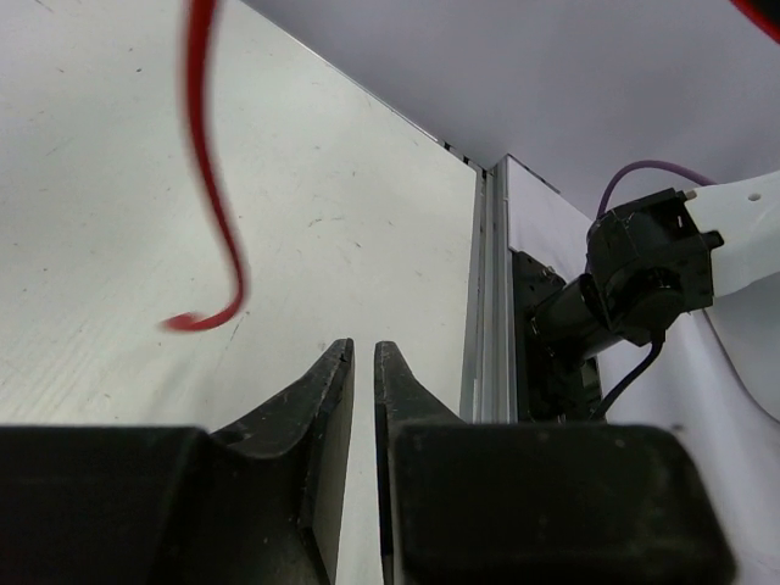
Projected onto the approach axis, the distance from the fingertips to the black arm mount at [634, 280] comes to 13.7 centimeters.
